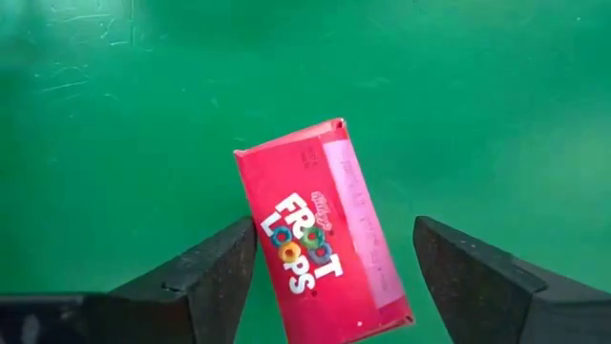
### Describe the move, relative to the hand, that would put the fingertips at the red cereal box at pixel 320,249. No need to be exact. Say it as you would aloud.
left one centimetre, down zero centimetres and back one centimetre

